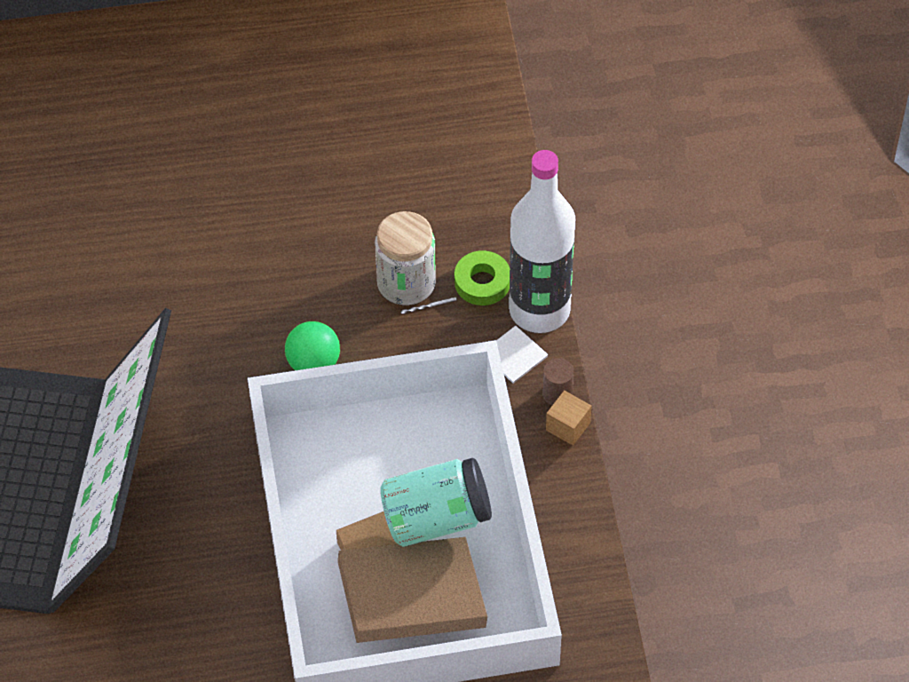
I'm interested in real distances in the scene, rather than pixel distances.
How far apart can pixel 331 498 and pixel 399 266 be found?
0.30 m

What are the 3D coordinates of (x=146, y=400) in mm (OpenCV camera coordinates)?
(-349, 68, 3053)

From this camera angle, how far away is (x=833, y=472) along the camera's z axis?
13.871 ft

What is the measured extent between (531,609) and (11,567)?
60.6 cm

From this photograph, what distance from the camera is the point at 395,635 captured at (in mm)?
3025

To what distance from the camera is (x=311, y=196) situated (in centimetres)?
343.6

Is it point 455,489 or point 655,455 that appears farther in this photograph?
point 655,455

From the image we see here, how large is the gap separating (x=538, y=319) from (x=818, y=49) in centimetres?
157.6

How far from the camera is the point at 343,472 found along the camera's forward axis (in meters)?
3.21

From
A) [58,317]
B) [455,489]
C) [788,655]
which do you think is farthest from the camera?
[788,655]

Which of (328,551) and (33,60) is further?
(33,60)

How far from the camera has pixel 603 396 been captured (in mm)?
4308

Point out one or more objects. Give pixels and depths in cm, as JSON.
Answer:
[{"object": "ball", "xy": [312, 346], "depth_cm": 323.5}]

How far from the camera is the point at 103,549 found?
9.720 feet

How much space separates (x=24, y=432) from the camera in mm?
3230

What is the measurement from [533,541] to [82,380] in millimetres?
604

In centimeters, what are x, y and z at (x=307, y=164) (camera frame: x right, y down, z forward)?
(-18.9, -22.7, 346.4)

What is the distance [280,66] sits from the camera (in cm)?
355.3
